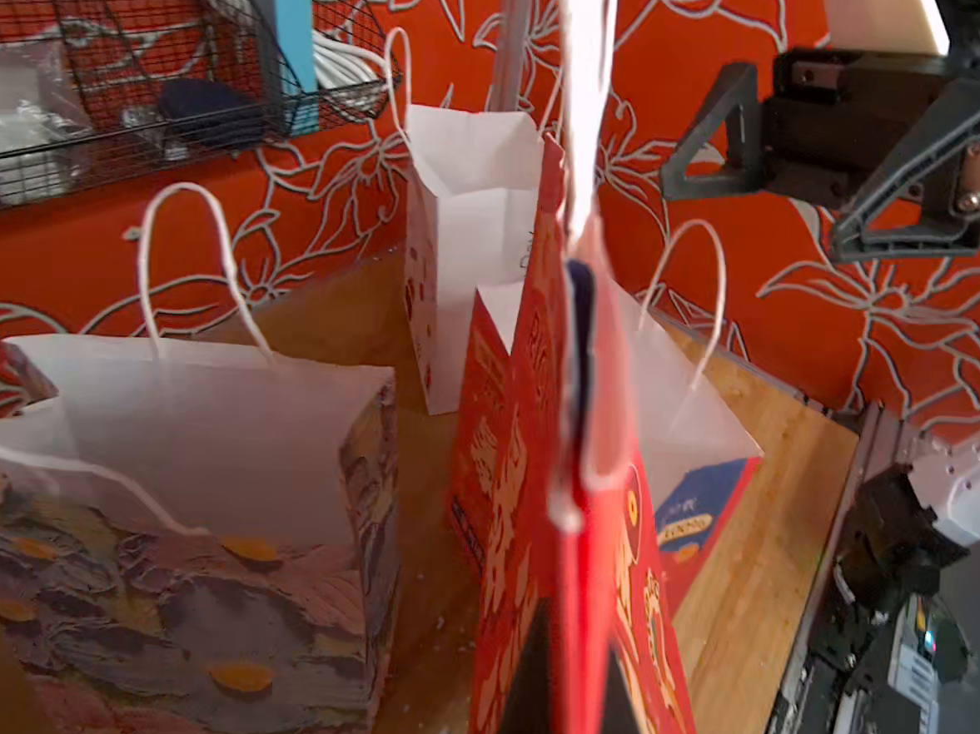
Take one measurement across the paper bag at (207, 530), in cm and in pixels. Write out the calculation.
Real span ≈ 29.8 cm
Opposite edges: (22, 337), (376, 707)
Apparent span = √((376 − 22)² + (707 − 337)²) = 512 px
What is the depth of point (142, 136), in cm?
45.3
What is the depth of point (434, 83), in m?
0.856
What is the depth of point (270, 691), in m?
0.356
